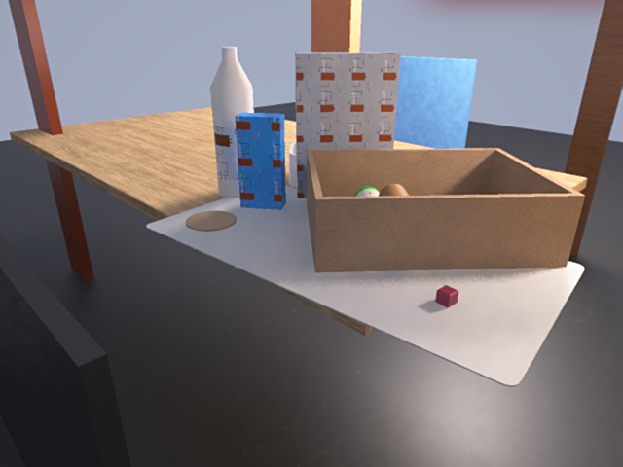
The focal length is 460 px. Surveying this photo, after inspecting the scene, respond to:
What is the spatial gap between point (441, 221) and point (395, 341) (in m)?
0.925

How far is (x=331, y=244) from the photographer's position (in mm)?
689

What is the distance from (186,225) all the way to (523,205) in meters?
0.587

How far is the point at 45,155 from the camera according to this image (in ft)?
4.691

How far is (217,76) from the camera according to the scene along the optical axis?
36.93 inches

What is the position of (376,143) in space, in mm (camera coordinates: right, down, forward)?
(139, -193, 982)

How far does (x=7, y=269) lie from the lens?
0.448 metres

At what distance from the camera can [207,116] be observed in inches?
78.94

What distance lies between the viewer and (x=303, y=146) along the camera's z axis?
973mm

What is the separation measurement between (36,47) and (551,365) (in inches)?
76.61

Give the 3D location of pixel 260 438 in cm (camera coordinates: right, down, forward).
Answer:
(-12.9, 51.8, 115.8)

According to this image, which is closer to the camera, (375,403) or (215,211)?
(215,211)

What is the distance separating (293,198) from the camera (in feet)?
3.337

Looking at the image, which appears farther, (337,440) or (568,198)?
(337,440)

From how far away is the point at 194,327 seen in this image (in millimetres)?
1589

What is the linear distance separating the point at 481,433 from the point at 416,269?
0.704 meters

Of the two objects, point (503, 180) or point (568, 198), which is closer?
point (568, 198)
